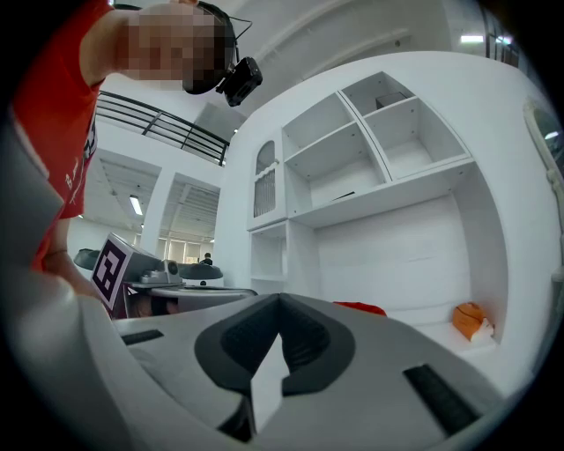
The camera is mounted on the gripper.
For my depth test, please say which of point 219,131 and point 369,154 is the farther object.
Point 219,131
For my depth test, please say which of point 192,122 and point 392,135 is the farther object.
Point 192,122
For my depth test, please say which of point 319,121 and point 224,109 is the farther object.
Point 224,109
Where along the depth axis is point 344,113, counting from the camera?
Around 58.2 cm
